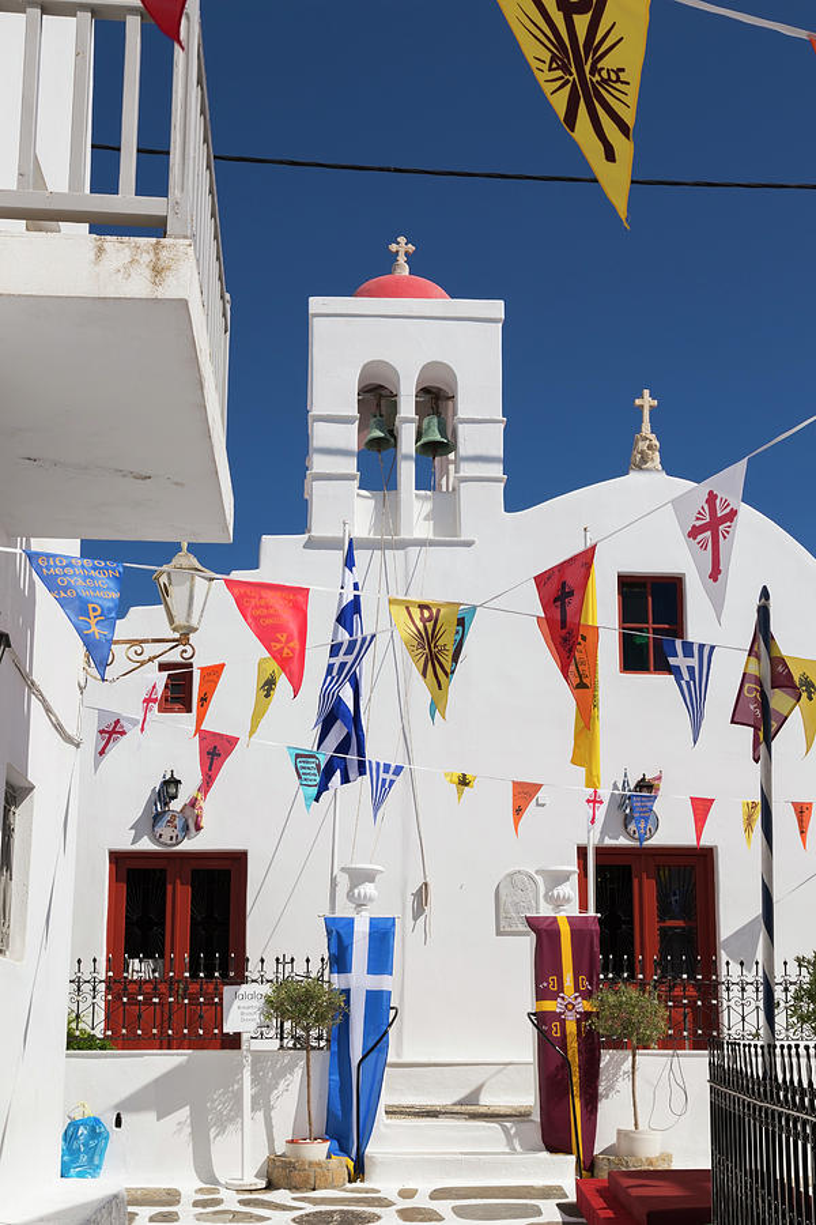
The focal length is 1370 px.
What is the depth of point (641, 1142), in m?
11.531
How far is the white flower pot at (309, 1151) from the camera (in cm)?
1128.1
